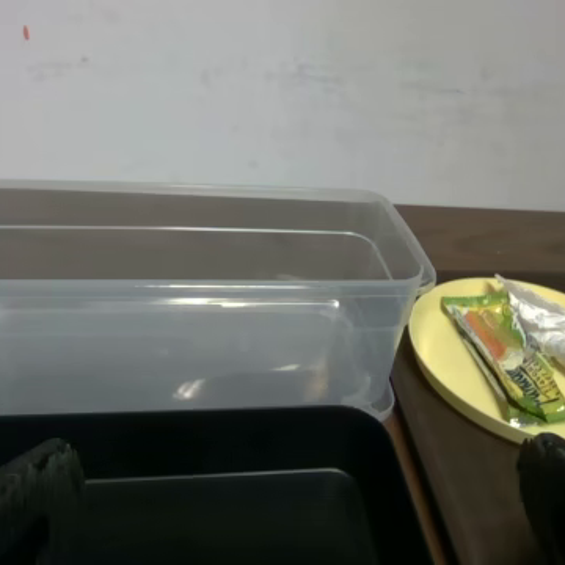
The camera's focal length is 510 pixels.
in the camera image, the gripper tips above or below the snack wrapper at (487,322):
below
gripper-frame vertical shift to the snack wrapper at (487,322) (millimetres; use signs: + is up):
-134
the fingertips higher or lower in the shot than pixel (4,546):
higher
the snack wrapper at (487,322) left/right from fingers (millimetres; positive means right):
151
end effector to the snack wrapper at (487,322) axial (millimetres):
280
